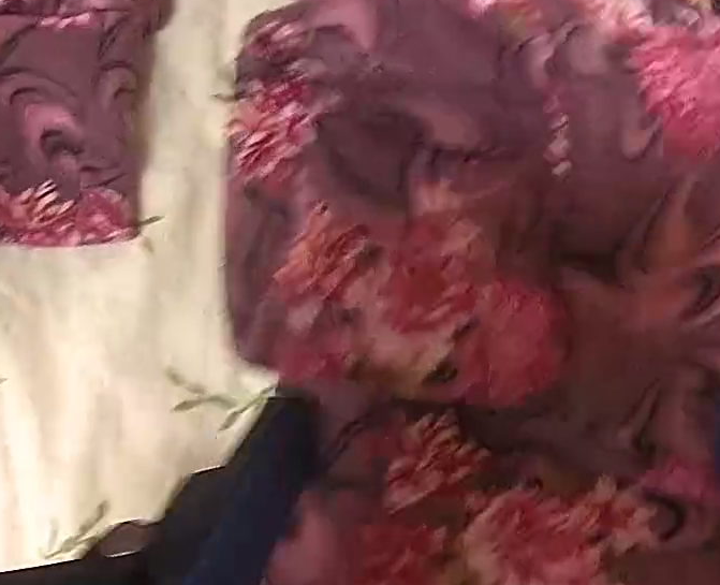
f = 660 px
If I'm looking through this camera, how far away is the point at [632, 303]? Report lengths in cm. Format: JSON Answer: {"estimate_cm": 13.7}
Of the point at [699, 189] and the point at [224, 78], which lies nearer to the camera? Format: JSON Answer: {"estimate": "point at [699, 189]"}
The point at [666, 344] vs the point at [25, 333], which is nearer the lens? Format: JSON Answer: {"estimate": "point at [666, 344]"}
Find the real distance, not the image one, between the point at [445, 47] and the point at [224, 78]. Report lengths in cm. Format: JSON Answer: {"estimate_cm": 5.9}
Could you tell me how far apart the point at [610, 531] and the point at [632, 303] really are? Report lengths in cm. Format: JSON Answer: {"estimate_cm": 5.1}
